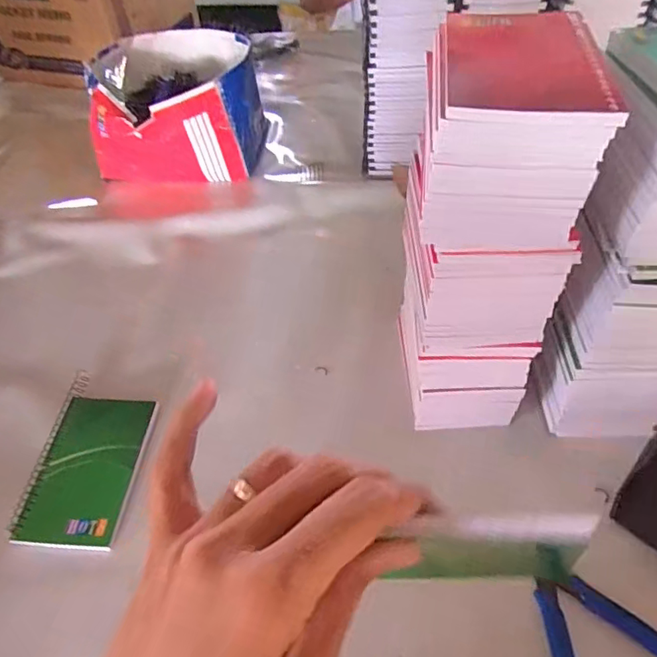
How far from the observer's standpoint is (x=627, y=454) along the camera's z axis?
41.4cm

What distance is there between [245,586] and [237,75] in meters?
0.63

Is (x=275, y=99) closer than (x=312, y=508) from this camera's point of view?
No

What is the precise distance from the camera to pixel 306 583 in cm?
15.3

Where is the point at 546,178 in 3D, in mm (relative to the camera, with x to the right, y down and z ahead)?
(111, -77, 271)

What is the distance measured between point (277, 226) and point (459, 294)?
0.35 m

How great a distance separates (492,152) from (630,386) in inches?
8.52

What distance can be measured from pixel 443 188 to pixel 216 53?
55.7cm

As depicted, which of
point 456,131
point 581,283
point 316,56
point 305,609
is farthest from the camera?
point 316,56

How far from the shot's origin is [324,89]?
33.50 inches

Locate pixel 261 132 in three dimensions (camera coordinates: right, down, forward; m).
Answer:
(-0.093, -0.270, 0.732)

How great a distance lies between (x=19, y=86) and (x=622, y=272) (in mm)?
960

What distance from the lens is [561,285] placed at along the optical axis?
324mm

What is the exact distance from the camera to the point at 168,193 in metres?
0.70

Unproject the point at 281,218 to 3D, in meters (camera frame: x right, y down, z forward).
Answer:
(-0.057, -0.135, 0.650)

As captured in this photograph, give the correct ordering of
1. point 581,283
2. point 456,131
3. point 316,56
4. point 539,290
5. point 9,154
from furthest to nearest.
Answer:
point 316,56 → point 9,154 → point 581,283 → point 539,290 → point 456,131

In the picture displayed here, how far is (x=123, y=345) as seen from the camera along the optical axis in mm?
524

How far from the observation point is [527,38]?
0.32 metres

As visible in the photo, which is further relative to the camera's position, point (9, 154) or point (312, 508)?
point (9, 154)

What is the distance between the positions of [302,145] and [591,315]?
512 millimetres

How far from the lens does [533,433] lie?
1.464 feet

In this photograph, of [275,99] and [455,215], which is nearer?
[455,215]

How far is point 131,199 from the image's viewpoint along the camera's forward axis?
0.70 meters
